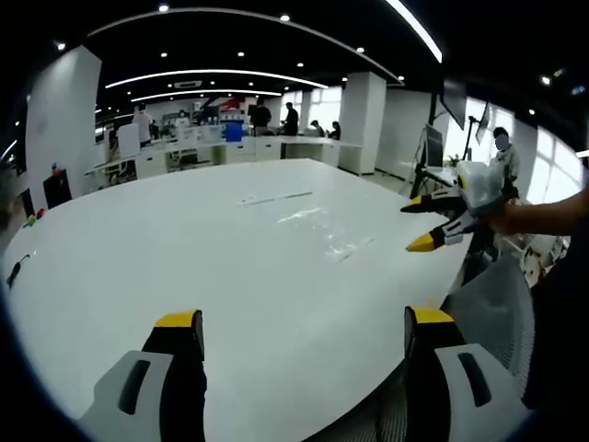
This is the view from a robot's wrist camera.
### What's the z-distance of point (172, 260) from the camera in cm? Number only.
34.8

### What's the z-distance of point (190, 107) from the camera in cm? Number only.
493.2

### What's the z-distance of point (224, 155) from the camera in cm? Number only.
232.7

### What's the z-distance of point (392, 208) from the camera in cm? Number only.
70.2

